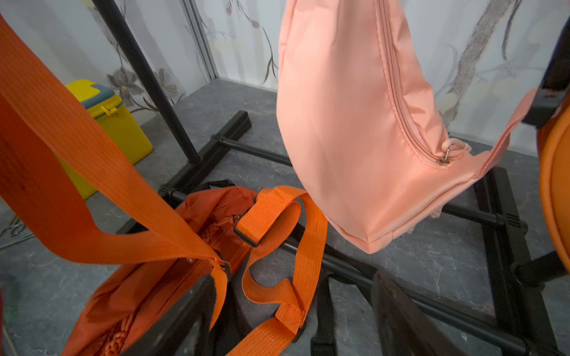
* **axial distance tip to the orange strap at (272, 217):** 154 millimetres.
* **the orange strap at (272, 217) lateral displacement:** Left: 25 millimetres.
